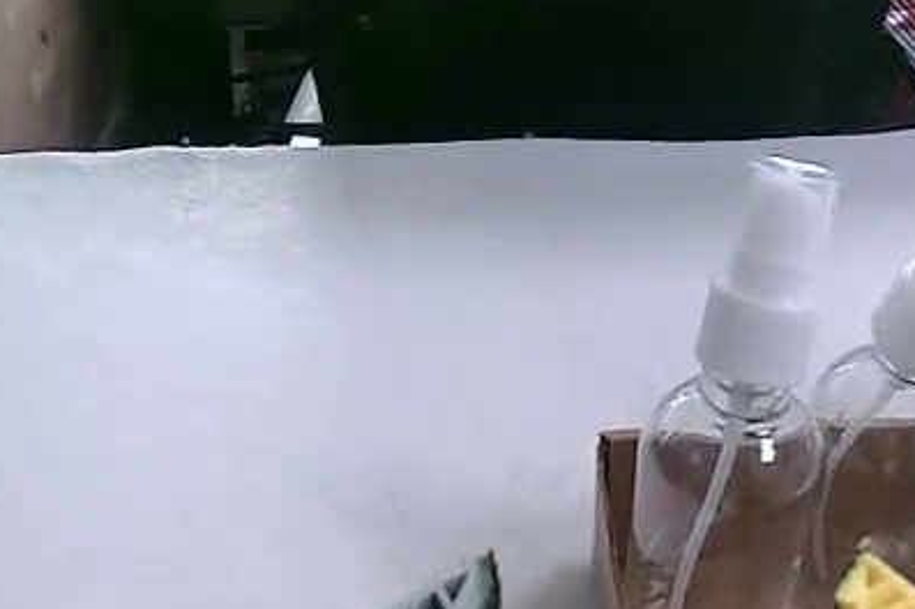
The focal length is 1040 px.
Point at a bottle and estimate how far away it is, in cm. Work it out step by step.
Location: (731, 441)
Endpoints: (646, 426), (821, 456)
Size in the image = sqrt((821 - 646)^2 + (456 - 426)^2) = 178 px
Physical size ≈ 4.0 cm
Distance = focal length * physical size / size in the image = 1040 * 4.0 / 178 = 23.4 cm
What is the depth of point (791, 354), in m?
0.209
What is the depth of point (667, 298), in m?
0.433
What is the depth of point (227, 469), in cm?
35.4
